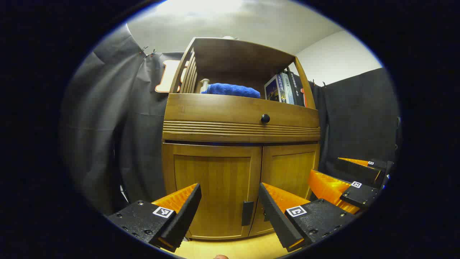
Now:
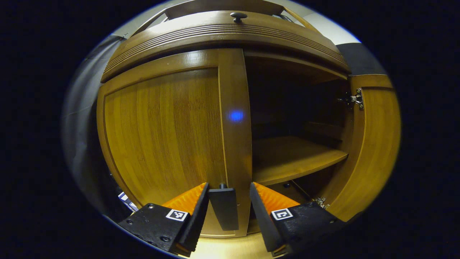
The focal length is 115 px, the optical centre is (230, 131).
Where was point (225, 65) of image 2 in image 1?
[255, 153]
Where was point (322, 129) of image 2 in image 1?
hidden
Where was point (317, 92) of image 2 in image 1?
hidden
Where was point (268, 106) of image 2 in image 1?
hidden
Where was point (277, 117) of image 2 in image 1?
hidden
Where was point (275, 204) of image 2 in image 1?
on the gripper
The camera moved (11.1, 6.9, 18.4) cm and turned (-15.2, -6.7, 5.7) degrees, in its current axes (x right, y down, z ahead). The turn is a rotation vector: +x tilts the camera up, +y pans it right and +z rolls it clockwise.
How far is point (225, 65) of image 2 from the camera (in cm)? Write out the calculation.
Same point in image 1: (255, 153)
Lens distortion: too large to triangulate
Depth by eye ≈ 11.6 cm
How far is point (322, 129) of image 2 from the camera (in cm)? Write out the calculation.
Same point in image 1: hidden, so can't triangulate
Depth by eye ≈ 25.7 cm
